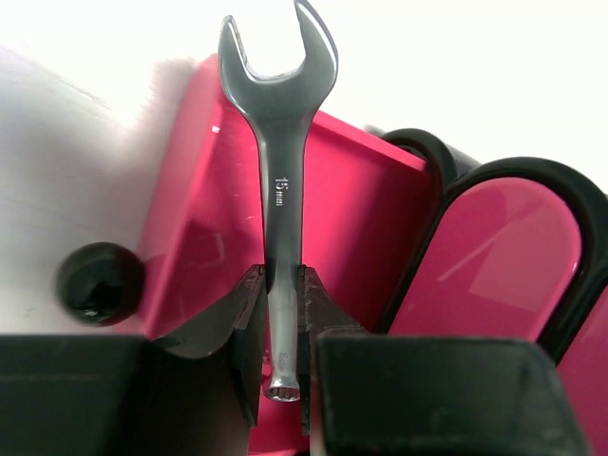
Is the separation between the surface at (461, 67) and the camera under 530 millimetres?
Yes.
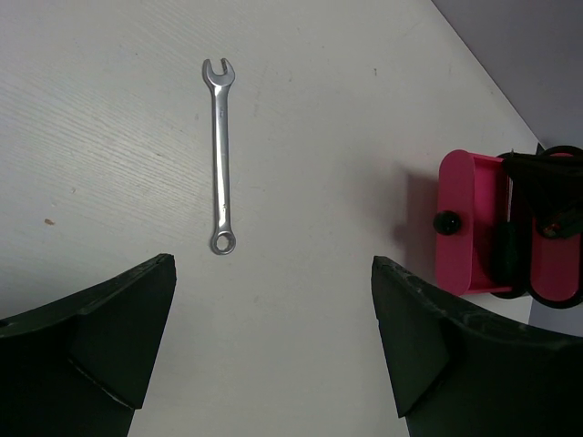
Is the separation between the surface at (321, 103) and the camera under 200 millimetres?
No.
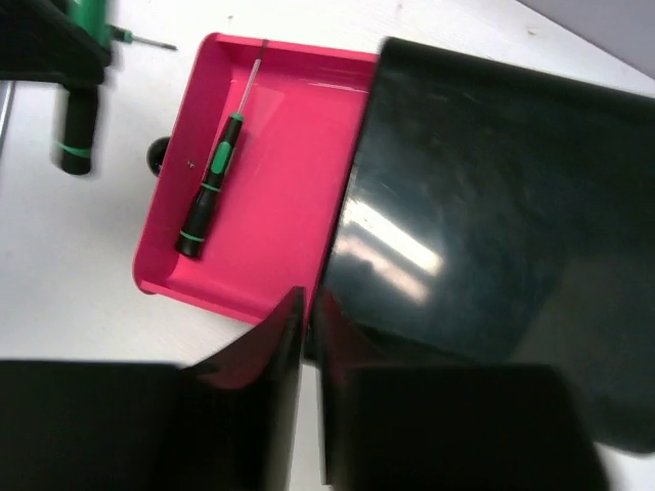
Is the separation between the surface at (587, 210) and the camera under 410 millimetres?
Yes.
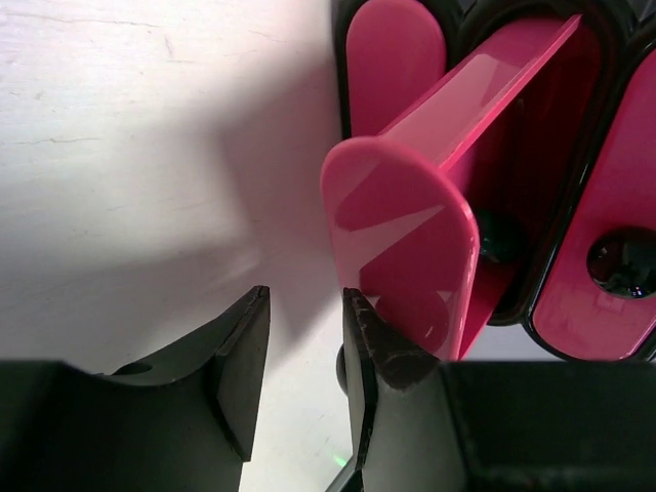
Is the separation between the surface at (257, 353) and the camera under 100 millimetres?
No.
